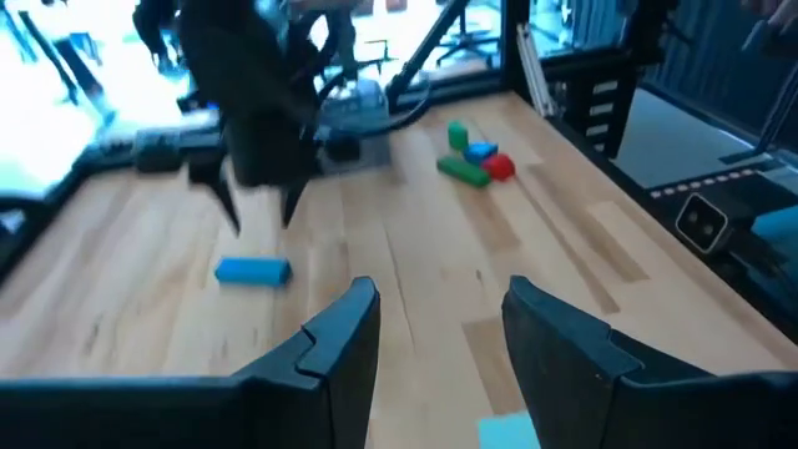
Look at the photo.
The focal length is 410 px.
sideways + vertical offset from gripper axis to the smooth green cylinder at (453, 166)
right 0.053 m; down 0.046 m
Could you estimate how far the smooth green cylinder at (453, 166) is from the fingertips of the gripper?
0.421 m
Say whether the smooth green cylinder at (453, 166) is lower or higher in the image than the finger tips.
higher
